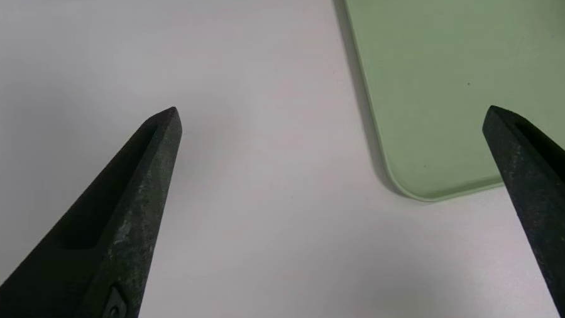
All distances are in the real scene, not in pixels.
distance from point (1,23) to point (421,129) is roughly 360 mm
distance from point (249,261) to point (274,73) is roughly 151 mm
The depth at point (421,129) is 326 mm.
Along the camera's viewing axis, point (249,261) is 321 mm out.
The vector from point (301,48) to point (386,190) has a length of 136 mm.
